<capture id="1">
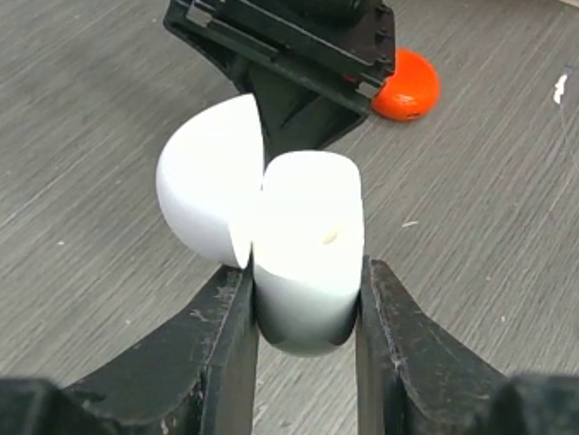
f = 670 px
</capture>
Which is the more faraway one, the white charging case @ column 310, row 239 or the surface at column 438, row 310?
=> The surface at column 438, row 310 is more distant.
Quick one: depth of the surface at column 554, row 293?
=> The camera is 36.3 cm from the surface at column 554, row 293.
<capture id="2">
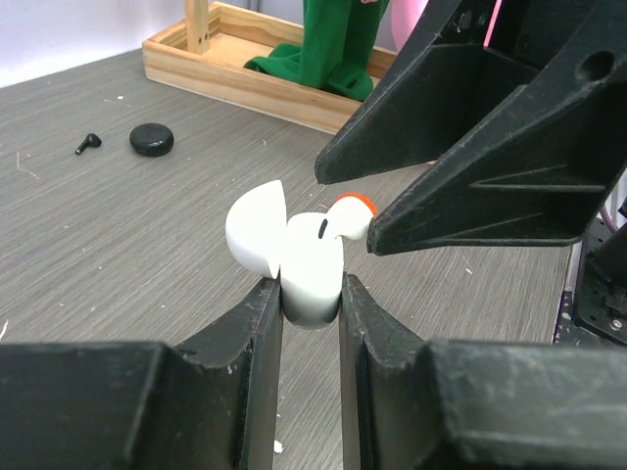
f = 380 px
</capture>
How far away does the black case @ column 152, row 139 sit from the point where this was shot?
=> It's roughly 44.1 cm from the lens.
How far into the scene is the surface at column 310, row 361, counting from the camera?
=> The surface at column 310, row 361 sits about 30.9 cm away.
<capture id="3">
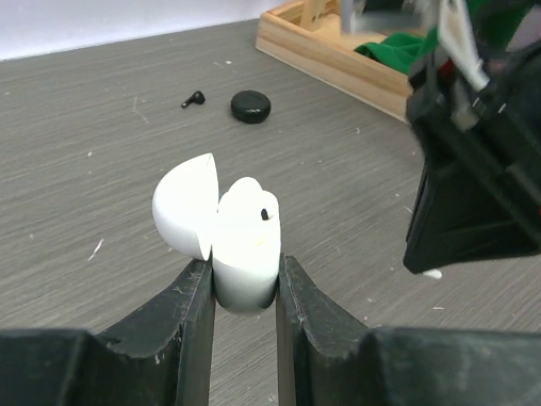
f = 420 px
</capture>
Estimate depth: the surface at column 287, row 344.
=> The depth is 9.4 cm.
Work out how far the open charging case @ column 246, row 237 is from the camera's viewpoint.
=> Somewhere near 12.3 cm.
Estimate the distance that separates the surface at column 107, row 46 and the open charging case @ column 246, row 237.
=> About 54.2 cm apart.
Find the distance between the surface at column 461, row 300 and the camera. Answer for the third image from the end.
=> Estimated at 35.1 cm.
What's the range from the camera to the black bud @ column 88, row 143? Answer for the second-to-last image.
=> About 43.7 cm.
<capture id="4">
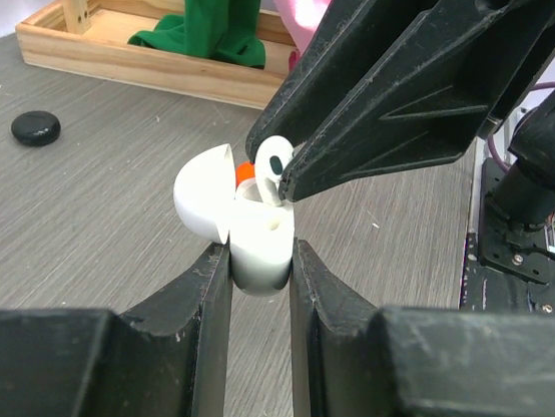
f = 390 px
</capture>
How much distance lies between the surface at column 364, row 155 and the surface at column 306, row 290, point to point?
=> I get 6.0 cm.
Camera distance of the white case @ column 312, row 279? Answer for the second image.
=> I'd say 11.8 cm.
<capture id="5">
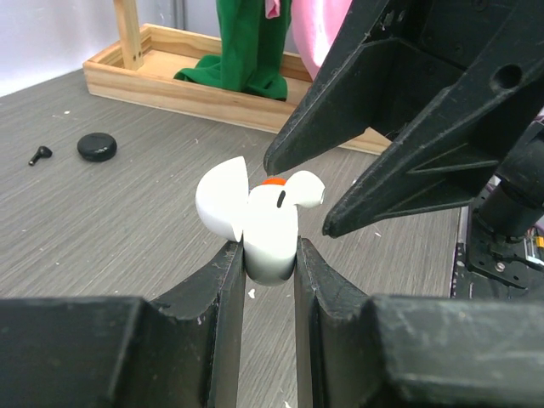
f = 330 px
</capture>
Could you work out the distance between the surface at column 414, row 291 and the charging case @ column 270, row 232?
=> 30.6 cm
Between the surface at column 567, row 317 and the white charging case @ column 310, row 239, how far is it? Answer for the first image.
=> It comes to 28.1 cm.
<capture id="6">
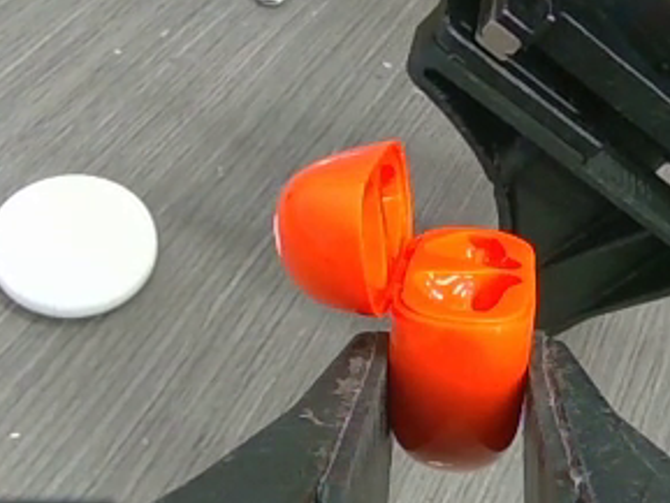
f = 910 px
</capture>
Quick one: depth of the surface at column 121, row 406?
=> I'd say 27.8 cm.
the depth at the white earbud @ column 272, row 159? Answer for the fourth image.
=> I'd estimate 12.7 cm.
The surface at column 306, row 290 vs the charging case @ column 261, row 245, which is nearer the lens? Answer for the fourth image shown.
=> Closer: the surface at column 306, row 290
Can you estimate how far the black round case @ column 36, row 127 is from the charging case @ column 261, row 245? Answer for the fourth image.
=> It's about 40.6 cm.
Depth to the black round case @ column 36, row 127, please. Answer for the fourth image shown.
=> Somewhere near 41.5 cm.
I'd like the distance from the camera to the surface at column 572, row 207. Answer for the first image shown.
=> Roughly 39.8 cm.
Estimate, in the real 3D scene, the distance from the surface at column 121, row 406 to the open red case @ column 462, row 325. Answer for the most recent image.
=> About 17.9 cm apart.
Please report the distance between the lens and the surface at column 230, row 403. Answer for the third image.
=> 27.6 cm, roughly.
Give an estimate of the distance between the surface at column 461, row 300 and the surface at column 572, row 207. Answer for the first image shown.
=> Best guess: 10.5 cm.
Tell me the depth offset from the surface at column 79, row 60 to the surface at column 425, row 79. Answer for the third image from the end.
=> I'd say -39.6 cm.
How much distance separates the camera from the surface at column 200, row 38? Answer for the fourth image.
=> It's roughly 49.5 cm from the lens.
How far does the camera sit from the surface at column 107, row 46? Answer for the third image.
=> It's about 56.6 cm away.
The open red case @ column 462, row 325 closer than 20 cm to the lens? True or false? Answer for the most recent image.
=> true
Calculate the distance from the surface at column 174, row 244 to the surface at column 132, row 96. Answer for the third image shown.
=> Somewhere around 42.6 cm.
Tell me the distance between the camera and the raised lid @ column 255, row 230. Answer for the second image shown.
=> Around 11.9 cm.
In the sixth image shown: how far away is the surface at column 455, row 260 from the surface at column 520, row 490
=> Somewhere around 16.3 cm.
